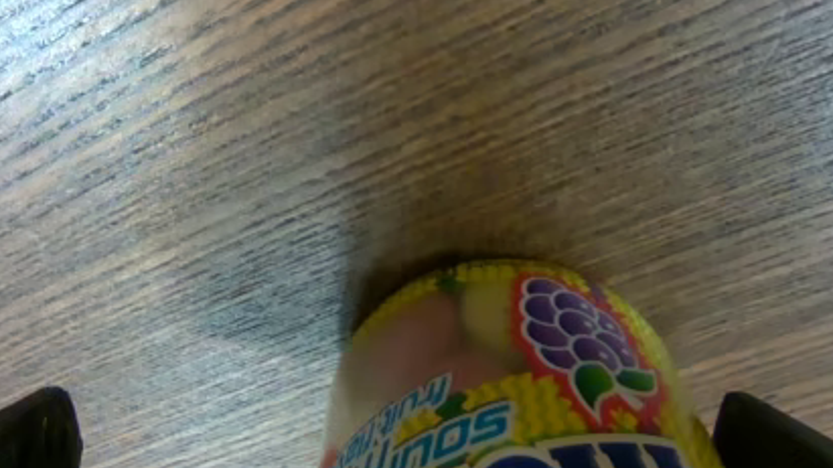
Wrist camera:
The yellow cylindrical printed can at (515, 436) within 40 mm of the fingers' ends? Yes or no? yes
